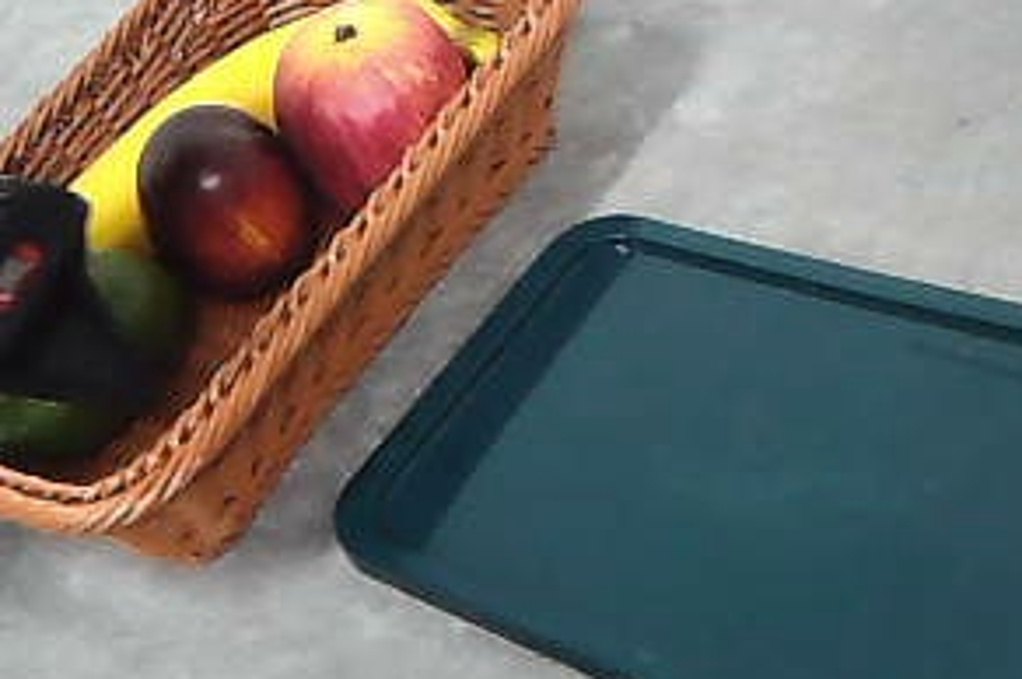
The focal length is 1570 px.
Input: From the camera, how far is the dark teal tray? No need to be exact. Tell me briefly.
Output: Depth: 44 cm.
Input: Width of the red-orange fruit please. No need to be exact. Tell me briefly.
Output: Best guess: 7 cm.
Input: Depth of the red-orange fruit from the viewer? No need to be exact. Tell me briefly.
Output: 53 cm.
